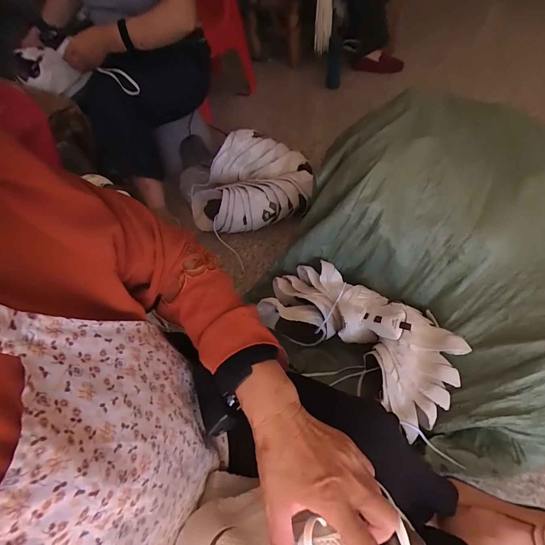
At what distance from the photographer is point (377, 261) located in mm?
774

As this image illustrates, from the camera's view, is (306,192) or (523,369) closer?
(523,369)

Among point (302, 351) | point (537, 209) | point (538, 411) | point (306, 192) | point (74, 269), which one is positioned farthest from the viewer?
point (306, 192)

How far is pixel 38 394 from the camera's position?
179 mm

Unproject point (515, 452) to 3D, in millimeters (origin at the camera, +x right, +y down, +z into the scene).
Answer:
(446, 329, 586)

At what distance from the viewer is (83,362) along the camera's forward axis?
0.21 metres

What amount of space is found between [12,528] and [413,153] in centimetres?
79.4

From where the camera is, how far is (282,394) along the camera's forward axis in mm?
296

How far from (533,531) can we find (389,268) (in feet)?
1.66

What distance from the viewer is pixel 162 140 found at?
1.01 meters

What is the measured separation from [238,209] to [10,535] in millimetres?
875

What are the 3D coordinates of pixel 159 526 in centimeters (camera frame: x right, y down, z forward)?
(-8.8, 19.7, 24.8)

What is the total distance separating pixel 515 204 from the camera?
0.66 metres

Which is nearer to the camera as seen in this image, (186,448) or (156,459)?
(156,459)

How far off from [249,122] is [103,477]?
4.416 feet

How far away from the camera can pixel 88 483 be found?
0.18 m

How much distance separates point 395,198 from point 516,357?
397 millimetres

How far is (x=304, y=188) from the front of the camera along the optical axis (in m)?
0.97

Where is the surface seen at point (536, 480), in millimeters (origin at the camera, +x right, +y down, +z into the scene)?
(531, 418, 643)

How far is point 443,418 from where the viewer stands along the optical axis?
641mm

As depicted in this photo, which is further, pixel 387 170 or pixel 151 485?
pixel 387 170

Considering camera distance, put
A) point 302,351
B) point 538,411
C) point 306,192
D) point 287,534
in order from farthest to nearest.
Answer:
1. point 306,192
2. point 302,351
3. point 538,411
4. point 287,534

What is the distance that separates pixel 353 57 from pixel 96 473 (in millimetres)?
1382
